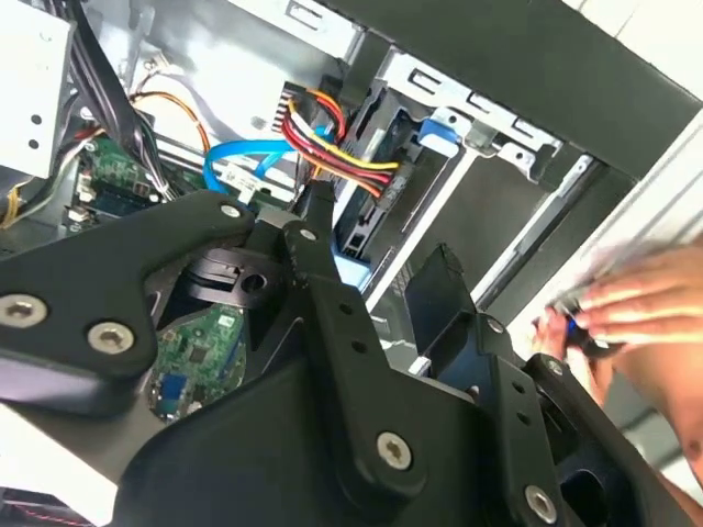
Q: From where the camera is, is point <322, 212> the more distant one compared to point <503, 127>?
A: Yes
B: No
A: B: No
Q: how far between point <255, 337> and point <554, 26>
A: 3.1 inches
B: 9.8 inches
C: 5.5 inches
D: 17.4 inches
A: C: 5.5 inches
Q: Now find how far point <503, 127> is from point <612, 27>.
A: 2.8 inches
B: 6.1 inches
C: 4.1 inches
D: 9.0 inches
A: D: 9.0 inches
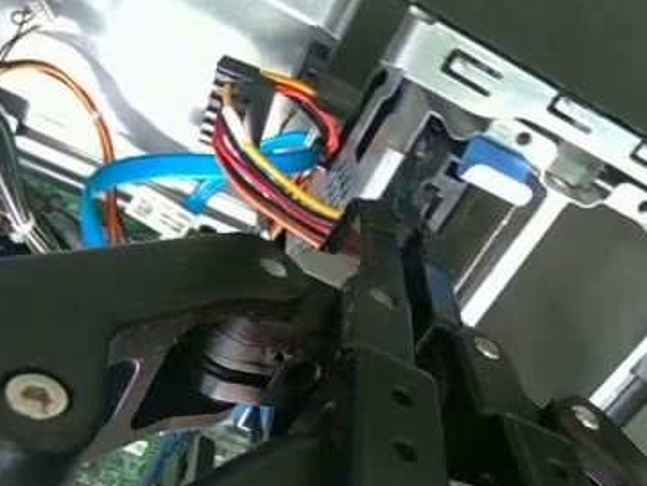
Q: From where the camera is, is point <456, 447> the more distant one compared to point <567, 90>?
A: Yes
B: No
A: B: No
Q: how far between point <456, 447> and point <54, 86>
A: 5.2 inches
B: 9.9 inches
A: B: 9.9 inches
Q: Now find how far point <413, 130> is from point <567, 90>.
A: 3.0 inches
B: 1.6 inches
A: B: 1.6 inches
